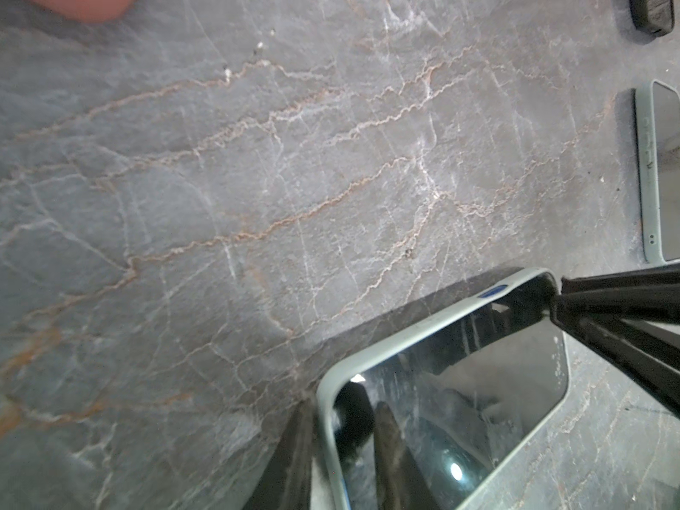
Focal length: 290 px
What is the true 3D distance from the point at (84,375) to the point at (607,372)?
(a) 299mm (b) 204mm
(a) 299mm
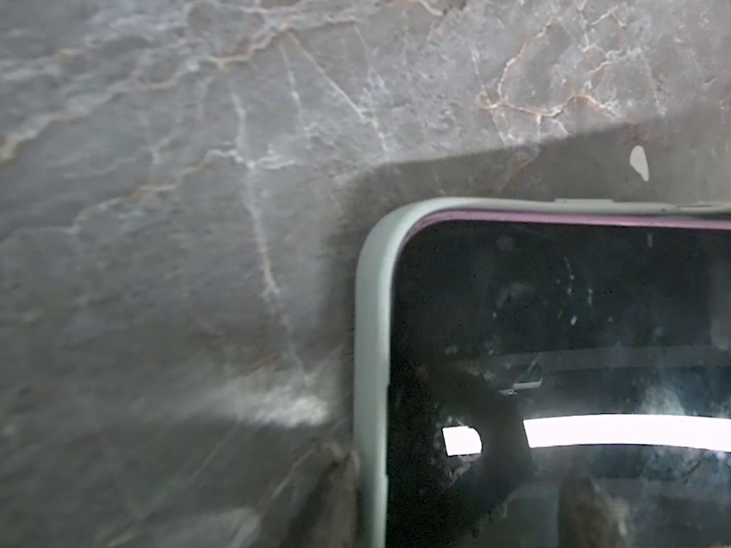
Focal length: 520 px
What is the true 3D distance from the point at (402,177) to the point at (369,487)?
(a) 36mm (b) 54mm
(b) 54mm
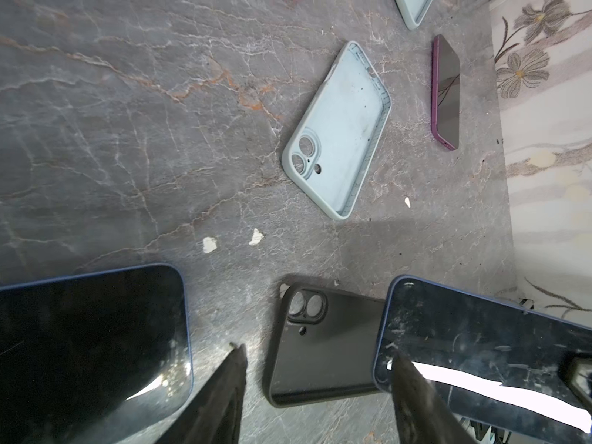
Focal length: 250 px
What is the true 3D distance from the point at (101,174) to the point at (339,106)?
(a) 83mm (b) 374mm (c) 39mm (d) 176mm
(d) 176mm
